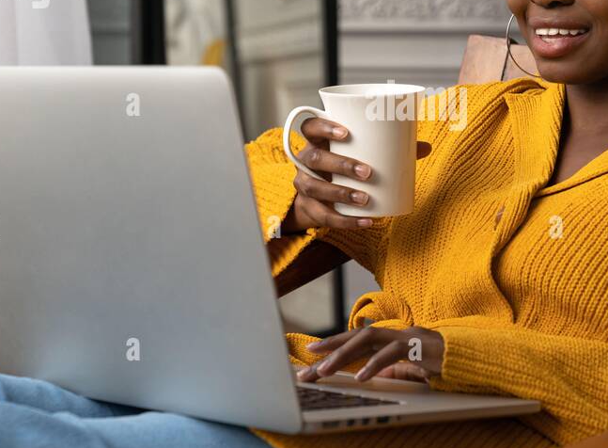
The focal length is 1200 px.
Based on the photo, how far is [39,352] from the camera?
1065 millimetres

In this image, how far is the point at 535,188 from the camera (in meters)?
1.20

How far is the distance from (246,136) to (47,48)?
70 centimetres

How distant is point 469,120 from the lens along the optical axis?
1.33 meters

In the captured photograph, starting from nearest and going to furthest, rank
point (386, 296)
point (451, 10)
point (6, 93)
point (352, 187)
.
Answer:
point (6, 93), point (352, 187), point (386, 296), point (451, 10)

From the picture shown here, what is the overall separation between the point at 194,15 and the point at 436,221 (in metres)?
1.49

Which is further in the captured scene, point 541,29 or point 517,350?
point 541,29

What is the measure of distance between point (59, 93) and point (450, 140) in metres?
0.55

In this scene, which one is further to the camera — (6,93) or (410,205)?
(410,205)

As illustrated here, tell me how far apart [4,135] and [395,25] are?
1.68 metres

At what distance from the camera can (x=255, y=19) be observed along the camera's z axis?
2630 mm

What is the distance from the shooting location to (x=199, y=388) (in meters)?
0.93

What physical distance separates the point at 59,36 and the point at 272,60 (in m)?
0.66

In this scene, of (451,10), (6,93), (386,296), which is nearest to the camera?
(6,93)

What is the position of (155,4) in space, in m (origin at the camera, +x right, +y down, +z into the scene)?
(-0.27, -0.39, 2.16)

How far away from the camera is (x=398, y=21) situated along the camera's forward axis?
2.54 metres

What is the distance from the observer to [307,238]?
1304 mm

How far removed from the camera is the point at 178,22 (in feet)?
8.71

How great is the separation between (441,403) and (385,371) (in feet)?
0.41

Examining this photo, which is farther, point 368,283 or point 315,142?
point 368,283

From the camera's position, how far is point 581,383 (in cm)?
100

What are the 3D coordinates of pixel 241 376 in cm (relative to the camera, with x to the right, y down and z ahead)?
(-4, 11, 88)

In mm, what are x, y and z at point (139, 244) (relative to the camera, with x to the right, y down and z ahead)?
(-119, 14, 896)
